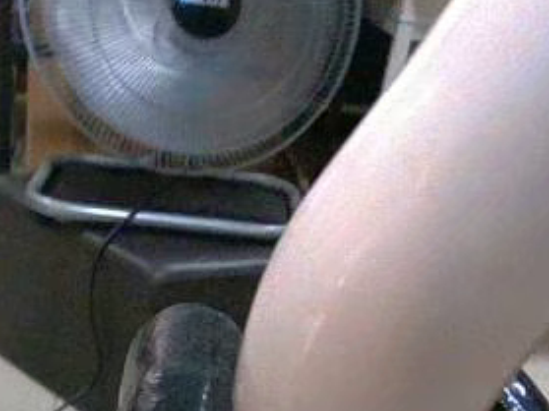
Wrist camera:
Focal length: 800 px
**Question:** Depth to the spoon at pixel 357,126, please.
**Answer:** This photo doesn't show any spoon.

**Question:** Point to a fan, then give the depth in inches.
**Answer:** 187,0, 38.5 in

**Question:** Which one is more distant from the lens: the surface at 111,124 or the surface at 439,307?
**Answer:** The surface at 111,124

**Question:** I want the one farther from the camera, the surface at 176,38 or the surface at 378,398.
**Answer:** The surface at 176,38

